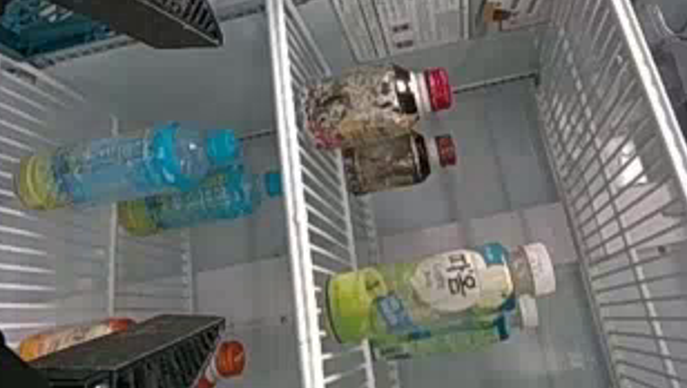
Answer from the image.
Query: depth from camera for the spot at pixel x=181, y=275
[cm] Just the number.
Result: 74.5
Query: What distance is the spot at pixel x=97, y=204 from the camera at (cm)? Just the number.
Result: 49.1
Query: Compute the depth of the spot at pixel x=177, y=110 in camera coordinates. [cm] Just the number.
Result: 65.9
Query: Would the spot at pixel x=433, y=315 be more than 20 centimetres from the camera in this shot? (Y/N)
Result: Y
Query: What distance separates the spot at pixel x=502, y=255 from the camera (cm)? Just the number.
Result: 36.7
